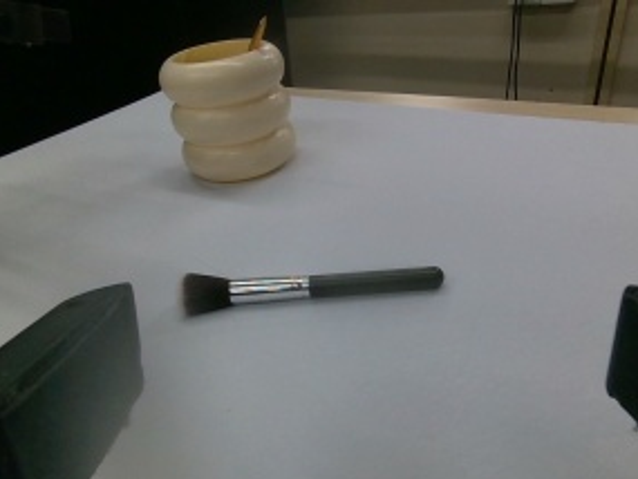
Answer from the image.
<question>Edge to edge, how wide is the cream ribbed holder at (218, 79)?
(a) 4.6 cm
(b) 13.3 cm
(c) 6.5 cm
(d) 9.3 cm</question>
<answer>(d)</answer>
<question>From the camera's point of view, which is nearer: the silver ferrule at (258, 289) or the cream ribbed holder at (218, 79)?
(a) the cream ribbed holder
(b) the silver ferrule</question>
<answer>(b)</answer>
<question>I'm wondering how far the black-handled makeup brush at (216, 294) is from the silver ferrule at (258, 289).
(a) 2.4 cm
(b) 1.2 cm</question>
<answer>(a)</answer>
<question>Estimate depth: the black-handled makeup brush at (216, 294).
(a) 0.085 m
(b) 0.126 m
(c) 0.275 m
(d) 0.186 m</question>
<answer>(c)</answer>
